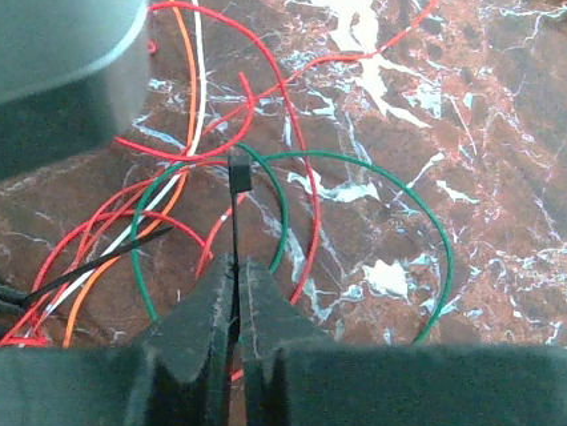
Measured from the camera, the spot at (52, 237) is 180 mm away.
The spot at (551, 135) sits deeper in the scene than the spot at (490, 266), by 37 mm.
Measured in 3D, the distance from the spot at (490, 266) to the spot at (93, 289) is 171 mm.
